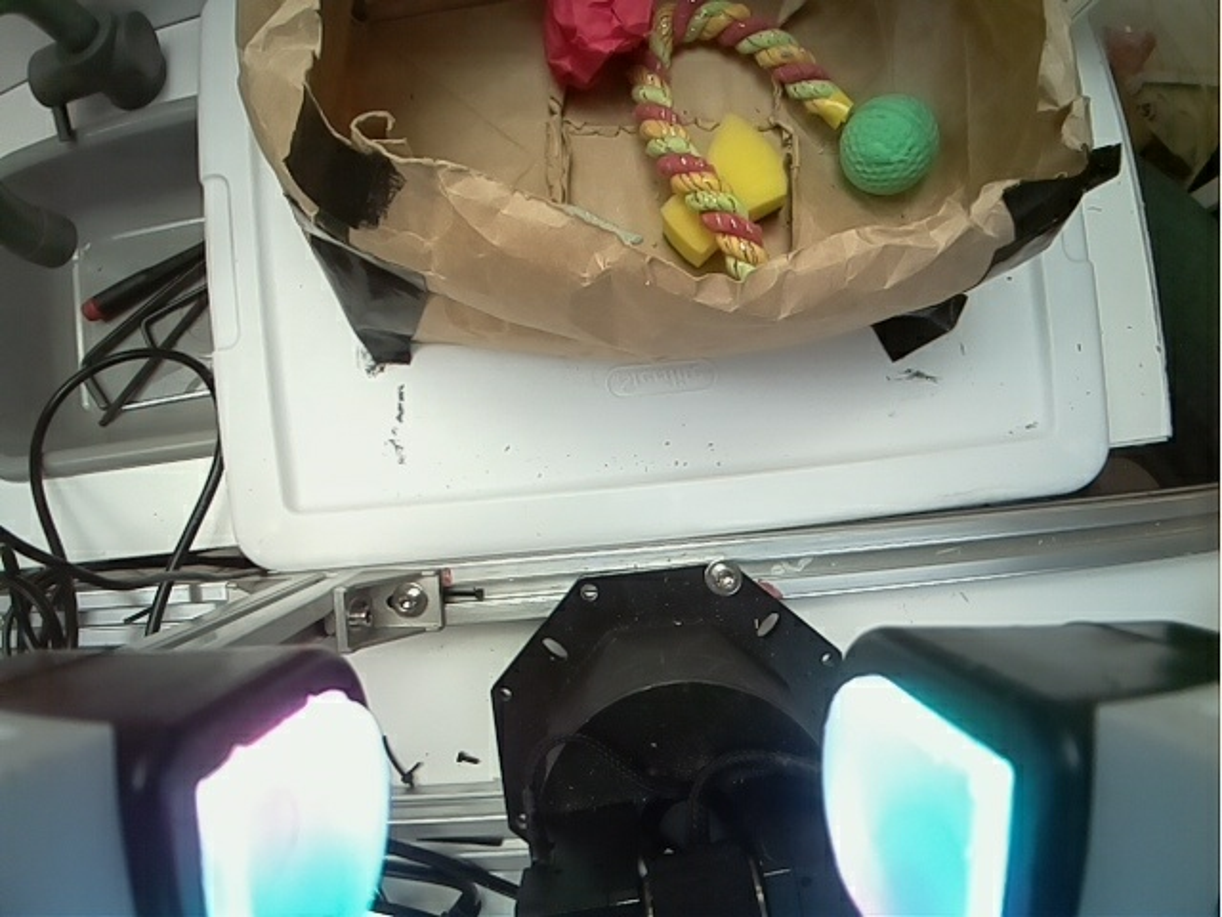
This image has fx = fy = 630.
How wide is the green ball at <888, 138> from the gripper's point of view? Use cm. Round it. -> 4 centimetres.
